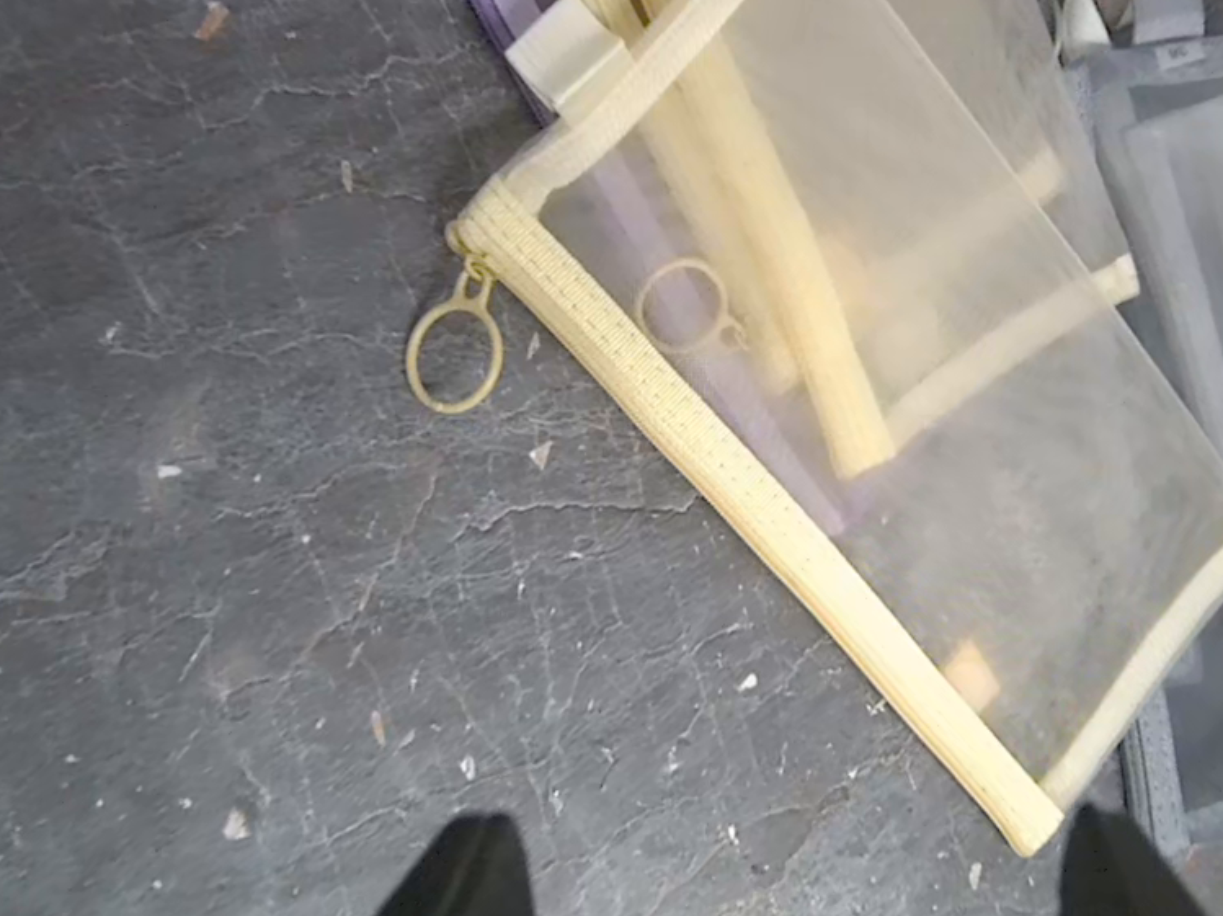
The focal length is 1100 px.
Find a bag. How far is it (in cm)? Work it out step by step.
Pixel: (1039, 541)
Edge pixels: (570, 106), (1217, 603)
Size in pixels = √((1217 − 570)² + (603 − 106)²) = 816 px
Actual size ≈ 22.7 cm
Depth = focal length × actual size / size in pixels = 1100 × 22.7 / 816 = 30.6 cm
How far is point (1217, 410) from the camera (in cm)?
34.4
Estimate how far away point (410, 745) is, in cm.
24.1
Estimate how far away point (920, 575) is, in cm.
29.6
